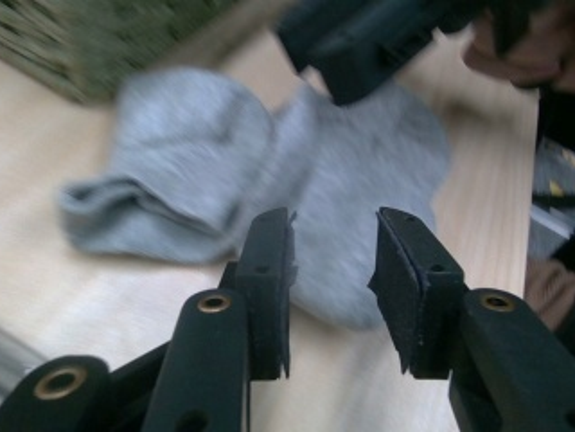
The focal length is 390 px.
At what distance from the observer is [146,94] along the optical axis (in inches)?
5.75

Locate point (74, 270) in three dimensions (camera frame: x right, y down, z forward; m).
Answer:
(-0.068, 0.017, 0.125)

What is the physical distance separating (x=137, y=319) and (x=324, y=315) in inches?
2.30

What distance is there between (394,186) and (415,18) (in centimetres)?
8.4

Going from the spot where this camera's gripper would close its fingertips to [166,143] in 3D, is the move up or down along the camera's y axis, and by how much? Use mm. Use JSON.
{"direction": "up", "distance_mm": 31}

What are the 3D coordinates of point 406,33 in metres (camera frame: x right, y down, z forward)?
(0.034, -0.052, 0.111)

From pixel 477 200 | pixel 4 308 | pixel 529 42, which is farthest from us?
pixel 477 200

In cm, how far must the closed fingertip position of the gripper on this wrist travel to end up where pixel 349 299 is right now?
2.0

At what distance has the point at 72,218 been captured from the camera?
10.8cm

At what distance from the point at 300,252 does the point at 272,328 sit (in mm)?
61

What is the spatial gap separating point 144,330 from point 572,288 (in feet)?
0.90

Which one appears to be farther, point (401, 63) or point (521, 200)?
point (521, 200)

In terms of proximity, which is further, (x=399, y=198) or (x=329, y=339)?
(x=399, y=198)

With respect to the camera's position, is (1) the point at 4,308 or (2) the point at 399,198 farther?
(2) the point at 399,198

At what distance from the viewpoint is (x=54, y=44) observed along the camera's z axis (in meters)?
0.14

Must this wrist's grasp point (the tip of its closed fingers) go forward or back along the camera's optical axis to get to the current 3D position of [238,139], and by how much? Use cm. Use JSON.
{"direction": "forward", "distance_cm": 3.0}

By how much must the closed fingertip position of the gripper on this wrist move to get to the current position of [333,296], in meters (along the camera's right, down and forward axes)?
(0.001, 0.017, 0.004)

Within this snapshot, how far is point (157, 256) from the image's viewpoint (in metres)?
0.13

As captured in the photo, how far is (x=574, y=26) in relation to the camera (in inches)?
6.39

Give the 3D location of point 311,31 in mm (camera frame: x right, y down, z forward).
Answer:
(9, -66, 140)

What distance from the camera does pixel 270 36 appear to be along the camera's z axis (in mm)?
223

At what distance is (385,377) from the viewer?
0.14 metres

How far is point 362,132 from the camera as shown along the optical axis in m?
0.19

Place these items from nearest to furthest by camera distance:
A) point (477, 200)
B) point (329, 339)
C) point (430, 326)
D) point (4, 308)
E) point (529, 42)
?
point (430, 326) → point (4, 308) → point (329, 339) → point (529, 42) → point (477, 200)

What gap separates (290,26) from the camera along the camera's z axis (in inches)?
5.35

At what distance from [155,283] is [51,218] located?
0.136 ft

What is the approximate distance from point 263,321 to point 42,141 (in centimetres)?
12.5
